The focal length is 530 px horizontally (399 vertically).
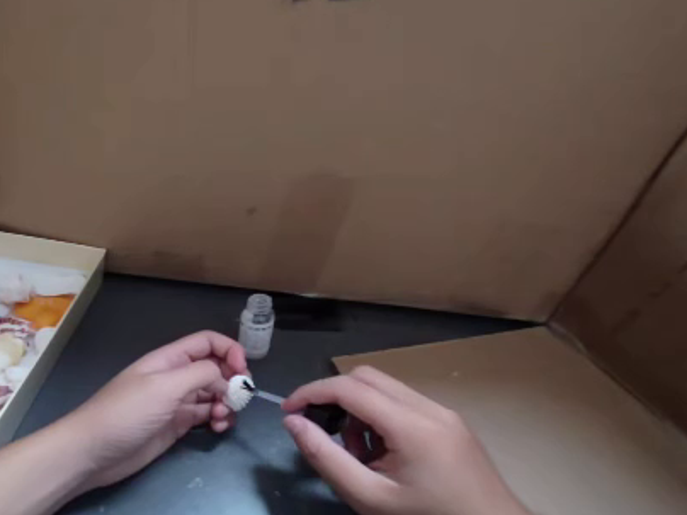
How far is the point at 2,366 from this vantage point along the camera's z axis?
0.322 m

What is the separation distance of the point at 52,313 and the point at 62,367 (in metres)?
0.057

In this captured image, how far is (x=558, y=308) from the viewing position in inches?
19.03

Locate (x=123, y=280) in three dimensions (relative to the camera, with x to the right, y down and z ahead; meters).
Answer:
(-0.207, 0.029, 0.470)

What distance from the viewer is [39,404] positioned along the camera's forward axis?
1.070 ft

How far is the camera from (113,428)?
0.815 ft

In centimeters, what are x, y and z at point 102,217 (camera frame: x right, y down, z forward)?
(-19.6, -4.3, 40.2)

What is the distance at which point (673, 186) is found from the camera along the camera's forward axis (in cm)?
39.2

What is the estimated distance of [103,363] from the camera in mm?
368

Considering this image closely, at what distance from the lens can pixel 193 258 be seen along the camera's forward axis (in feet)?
1.423

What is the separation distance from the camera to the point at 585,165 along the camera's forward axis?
389mm

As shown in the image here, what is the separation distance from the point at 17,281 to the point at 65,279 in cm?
4.2

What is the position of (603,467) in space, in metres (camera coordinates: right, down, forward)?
(0.145, 0.165, 0.371)

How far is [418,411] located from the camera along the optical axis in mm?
270

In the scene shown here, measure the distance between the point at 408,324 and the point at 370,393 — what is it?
0.792 feet
